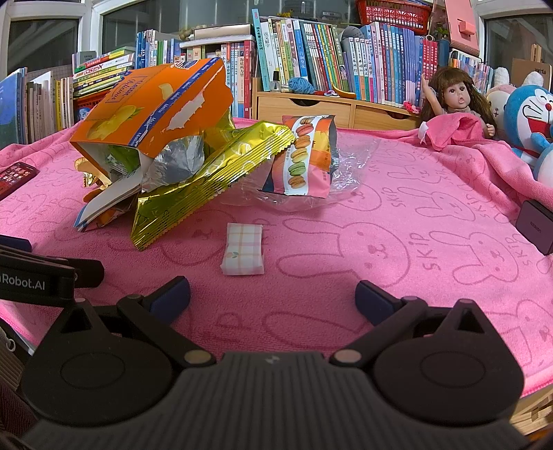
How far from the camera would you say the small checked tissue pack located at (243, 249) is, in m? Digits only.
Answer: 0.166
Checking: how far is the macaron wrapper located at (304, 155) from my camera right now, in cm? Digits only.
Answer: 17.7
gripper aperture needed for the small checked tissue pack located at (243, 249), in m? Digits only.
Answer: 0.024
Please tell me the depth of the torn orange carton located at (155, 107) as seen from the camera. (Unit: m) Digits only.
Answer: 0.164
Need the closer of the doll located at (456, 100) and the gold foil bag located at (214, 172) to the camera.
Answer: gold foil bag
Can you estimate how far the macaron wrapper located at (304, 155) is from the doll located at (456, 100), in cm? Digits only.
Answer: 50.8
